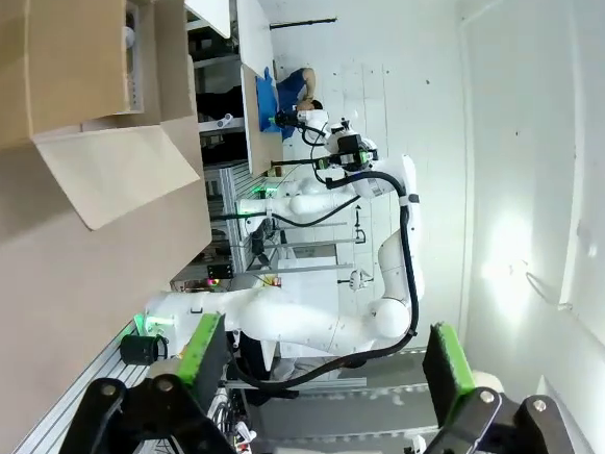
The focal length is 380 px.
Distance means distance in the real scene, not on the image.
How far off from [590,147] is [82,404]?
2246 mm

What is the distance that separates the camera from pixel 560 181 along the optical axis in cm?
190.9

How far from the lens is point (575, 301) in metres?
1.802

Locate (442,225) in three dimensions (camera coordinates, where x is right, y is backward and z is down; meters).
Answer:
(1.347, -3.485, -0.018)

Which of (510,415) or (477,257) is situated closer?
(510,415)

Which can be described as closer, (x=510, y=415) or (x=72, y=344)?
(x=510, y=415)

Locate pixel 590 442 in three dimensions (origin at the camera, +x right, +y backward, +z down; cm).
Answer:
(167.4, -145.5, 123.2)

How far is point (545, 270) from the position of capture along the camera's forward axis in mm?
2144

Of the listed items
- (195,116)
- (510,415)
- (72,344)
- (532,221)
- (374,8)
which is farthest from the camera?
(374,8)

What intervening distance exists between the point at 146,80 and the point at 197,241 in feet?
1.769

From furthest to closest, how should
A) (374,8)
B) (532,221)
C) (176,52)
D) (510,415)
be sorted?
(374,8)
(532,221)
(176,52)
(510,415)

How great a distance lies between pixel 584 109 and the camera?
1.580m

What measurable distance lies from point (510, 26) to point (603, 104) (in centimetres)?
113.5

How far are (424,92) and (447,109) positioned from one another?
0.895 feet

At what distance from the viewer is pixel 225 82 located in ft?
10.523

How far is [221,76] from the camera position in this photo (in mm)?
3194

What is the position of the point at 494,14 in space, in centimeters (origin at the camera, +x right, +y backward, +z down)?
(150.9, -238.2, -168.5)

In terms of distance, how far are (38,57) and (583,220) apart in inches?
92.02

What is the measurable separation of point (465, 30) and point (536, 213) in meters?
1.868

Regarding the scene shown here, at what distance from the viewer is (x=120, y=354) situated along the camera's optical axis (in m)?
0.839

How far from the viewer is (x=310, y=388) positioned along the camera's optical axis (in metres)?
3.504

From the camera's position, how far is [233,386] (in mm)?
1237

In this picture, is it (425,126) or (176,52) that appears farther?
(425,126)
